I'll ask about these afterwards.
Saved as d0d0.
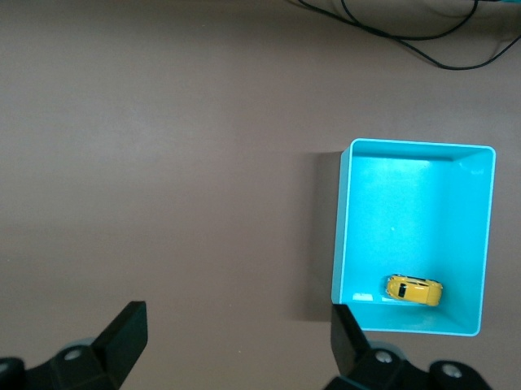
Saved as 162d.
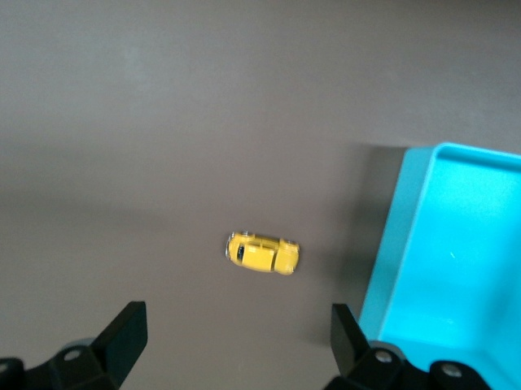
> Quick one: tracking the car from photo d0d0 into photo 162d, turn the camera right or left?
left
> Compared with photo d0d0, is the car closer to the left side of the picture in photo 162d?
yes
